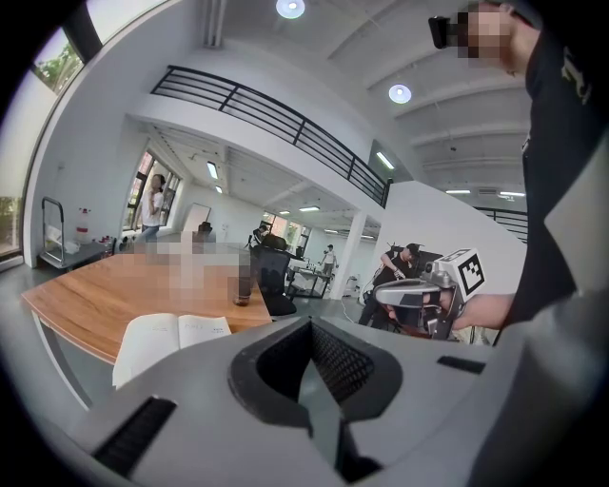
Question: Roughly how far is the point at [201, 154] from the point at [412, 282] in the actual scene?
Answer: ~454.6 cm

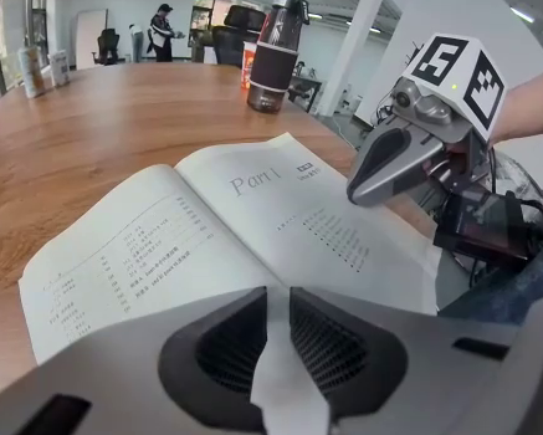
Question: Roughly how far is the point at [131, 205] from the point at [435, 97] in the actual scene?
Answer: ~27.2 cm

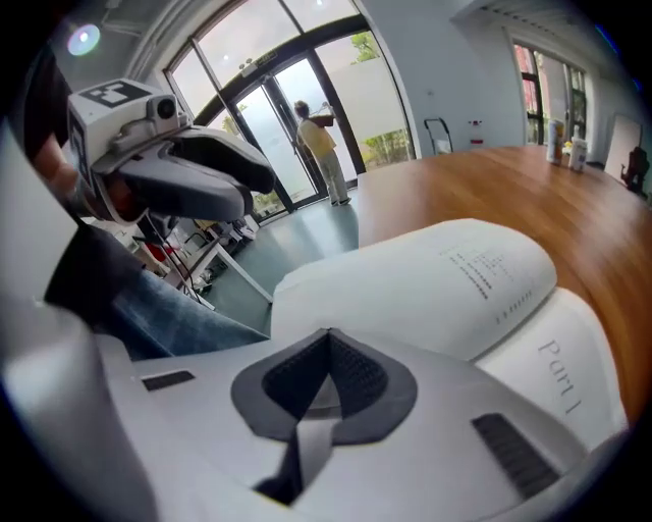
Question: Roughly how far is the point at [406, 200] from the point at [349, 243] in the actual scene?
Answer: ~133.0 cm

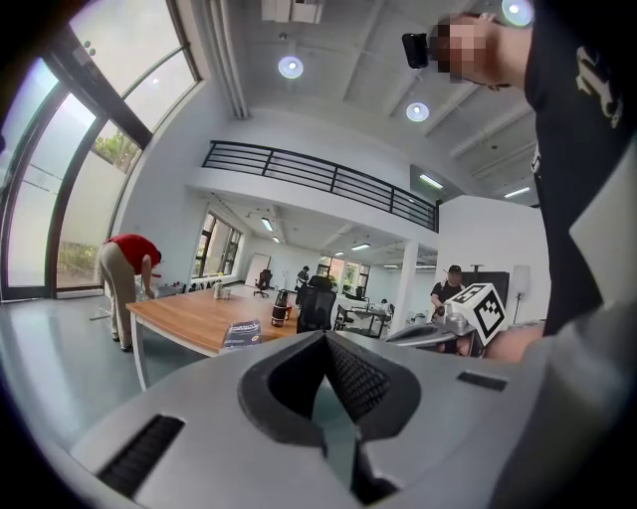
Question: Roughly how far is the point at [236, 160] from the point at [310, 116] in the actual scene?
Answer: ~233.0 cm

